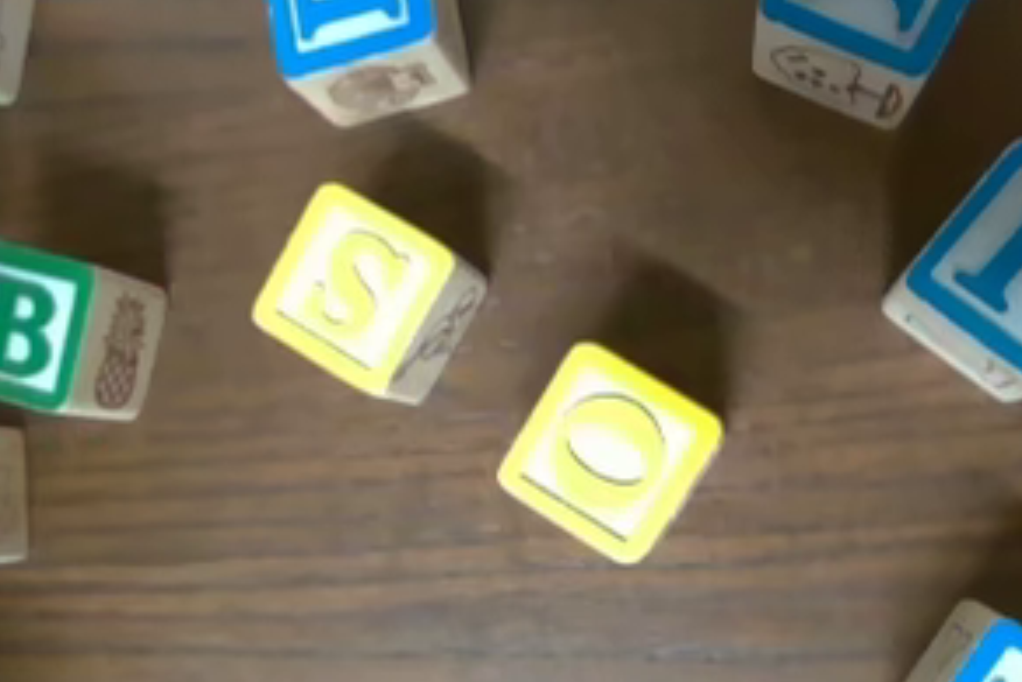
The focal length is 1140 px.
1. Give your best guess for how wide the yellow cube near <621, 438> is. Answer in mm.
~29 mm
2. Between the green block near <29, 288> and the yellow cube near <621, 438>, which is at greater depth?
The green block
